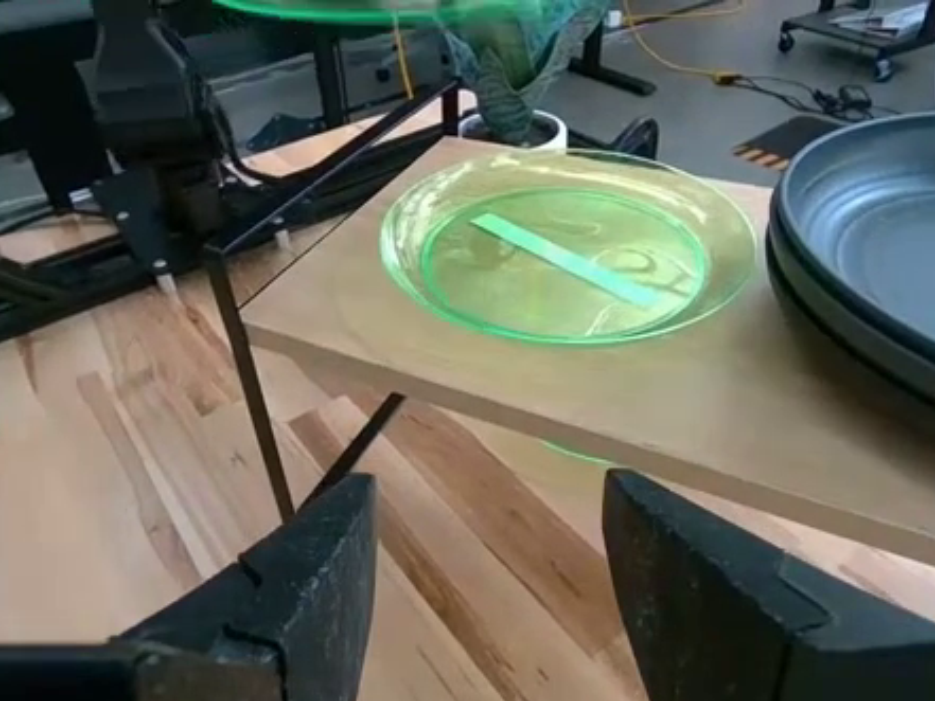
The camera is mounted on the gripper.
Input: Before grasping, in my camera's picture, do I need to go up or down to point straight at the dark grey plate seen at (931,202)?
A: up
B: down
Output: A: up
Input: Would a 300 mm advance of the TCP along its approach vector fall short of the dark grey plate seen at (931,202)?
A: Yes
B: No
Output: B: No
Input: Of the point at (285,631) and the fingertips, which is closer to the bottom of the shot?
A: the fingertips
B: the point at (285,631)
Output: B: the point at (285,631)
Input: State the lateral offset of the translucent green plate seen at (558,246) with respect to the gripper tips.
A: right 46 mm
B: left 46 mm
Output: A: right 46 mm
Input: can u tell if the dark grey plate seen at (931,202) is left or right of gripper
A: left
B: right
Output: B: right
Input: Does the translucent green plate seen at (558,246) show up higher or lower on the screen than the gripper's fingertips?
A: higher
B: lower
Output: A: higher
